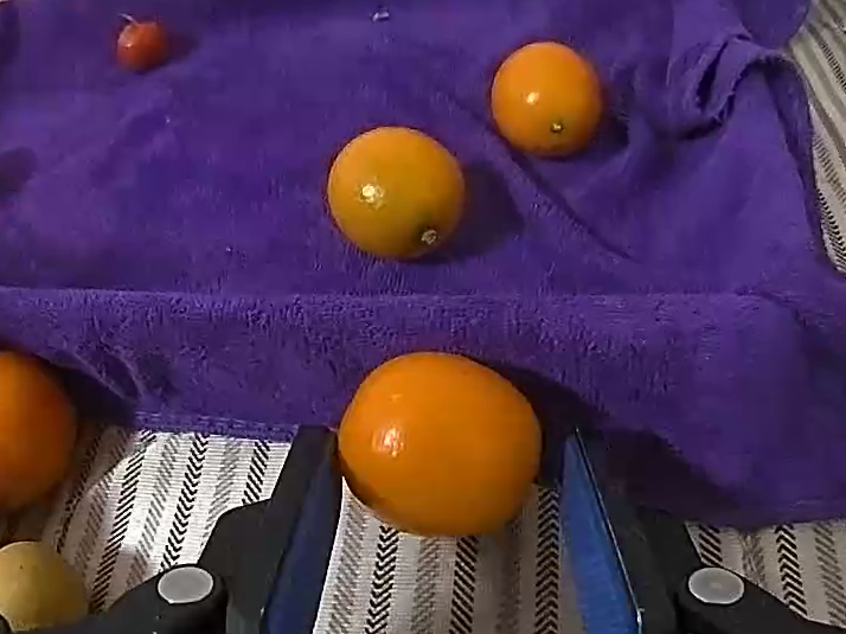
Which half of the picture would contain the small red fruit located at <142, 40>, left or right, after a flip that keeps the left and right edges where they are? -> left
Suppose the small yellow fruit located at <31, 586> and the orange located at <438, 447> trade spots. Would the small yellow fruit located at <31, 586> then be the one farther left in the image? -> no
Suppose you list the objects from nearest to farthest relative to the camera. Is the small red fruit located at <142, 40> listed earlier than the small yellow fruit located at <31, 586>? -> no
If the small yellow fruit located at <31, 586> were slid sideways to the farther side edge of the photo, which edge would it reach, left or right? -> right
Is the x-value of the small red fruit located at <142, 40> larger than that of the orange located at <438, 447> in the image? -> no
